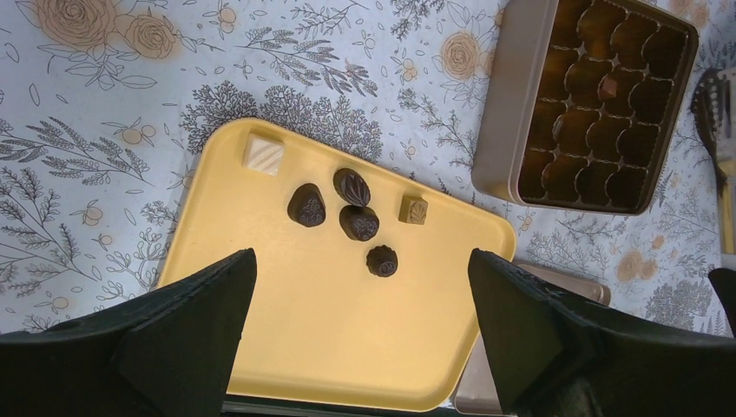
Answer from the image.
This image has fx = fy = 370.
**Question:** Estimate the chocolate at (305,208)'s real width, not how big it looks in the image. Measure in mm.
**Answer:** 29 millimeters or so.

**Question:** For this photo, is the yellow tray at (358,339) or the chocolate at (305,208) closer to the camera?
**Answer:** Going with the chocolate.

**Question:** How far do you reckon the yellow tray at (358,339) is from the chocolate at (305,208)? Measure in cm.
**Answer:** 14.4 centimeters or so.

